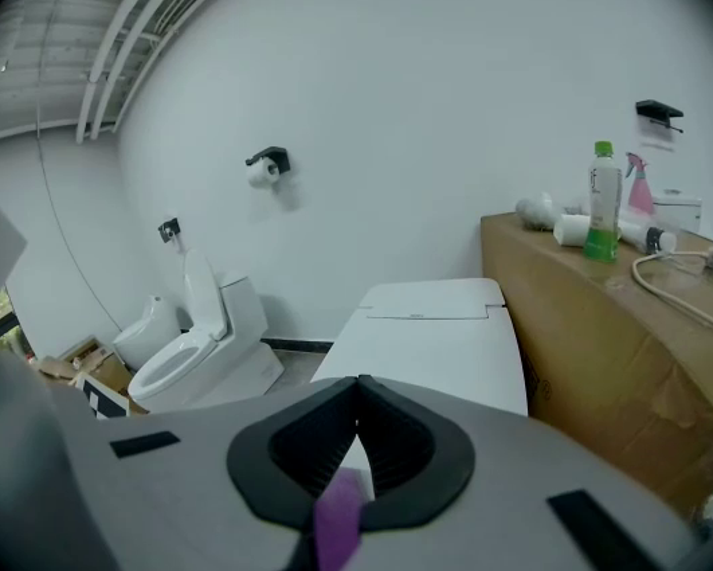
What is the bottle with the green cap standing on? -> It is standing on the large brown cardboard box.
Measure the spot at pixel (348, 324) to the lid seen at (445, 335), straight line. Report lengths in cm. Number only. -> 24.3
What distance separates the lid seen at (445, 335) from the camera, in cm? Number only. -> 40.0
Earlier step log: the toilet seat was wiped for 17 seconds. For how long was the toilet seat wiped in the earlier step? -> 17 seconds
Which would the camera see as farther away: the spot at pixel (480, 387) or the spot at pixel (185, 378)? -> spot at pixel (185, 378)
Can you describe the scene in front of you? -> I'm in a room with pale walls, with a white toilet whose lid is raised and another white, boxy fixture with its lid closed. To the right, a large cardboard box holds bottles, white rolls and a cable. A paper roll hangs from a black holder on the wall, and pipes run along the ceiling.
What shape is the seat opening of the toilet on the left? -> It is oval.
